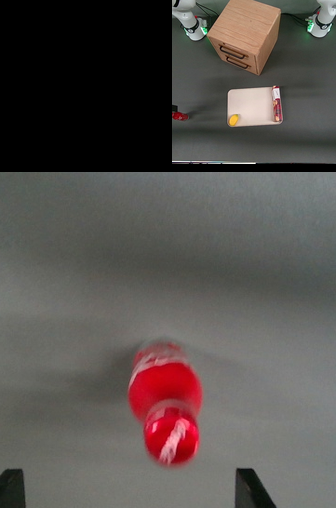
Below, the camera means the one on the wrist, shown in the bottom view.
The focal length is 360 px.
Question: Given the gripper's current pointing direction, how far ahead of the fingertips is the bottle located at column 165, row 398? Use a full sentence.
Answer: Moving straight along its axis, the tool tip reaches the level of the bottle located at column 165, row 398 after 2.1 in.

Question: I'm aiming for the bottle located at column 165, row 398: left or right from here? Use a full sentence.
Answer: In the photo, the bottle located at column 165, row 398 is found to the right of the gripper.

